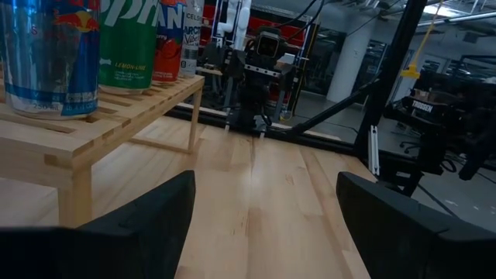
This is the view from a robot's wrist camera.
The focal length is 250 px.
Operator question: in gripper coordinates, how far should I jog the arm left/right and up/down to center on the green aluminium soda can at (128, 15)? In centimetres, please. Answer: 12.1 cm to the left, then 8.6 cm up.
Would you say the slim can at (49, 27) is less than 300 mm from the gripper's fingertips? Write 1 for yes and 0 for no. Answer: 1
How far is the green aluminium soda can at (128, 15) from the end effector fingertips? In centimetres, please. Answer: About 21.5 cm.
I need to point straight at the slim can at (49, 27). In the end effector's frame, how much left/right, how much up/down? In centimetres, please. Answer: 12.8 cm to the left, then 6.9 cm up.
